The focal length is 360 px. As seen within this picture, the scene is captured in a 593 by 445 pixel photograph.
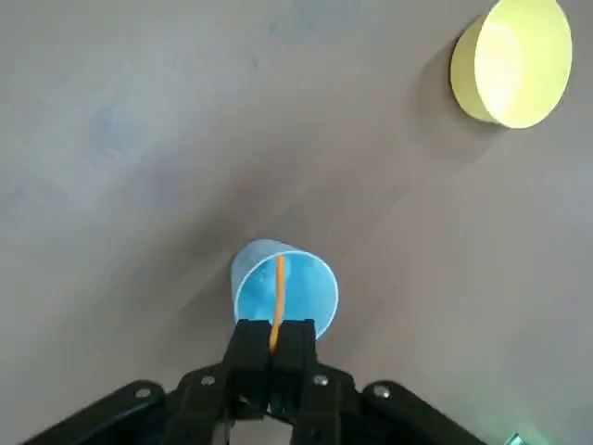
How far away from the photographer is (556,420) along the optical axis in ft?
1.733

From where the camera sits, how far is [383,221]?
0.360 m

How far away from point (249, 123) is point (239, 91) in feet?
0.087

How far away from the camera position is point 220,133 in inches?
11.50

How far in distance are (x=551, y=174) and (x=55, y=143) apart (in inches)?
20.05

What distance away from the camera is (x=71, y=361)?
0.288m

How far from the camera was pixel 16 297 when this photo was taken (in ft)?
0.872

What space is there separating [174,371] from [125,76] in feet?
0.810

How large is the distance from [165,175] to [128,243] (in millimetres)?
62

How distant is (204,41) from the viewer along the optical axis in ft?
0.902

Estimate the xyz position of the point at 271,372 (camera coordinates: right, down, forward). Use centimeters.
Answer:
(-0.9, 4.7, 11.5)

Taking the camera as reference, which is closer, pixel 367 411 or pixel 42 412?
pixel 367 411

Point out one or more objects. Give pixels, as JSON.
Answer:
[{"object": "orange stick", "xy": [277, 301]}]

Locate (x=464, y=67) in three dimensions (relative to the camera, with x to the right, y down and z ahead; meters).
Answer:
(0.151, -0.145, 0.325)

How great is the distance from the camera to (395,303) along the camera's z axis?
1.264ft

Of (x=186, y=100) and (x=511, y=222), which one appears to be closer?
(x=186, y=100)

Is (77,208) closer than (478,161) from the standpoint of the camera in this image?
Yes

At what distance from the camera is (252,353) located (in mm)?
118
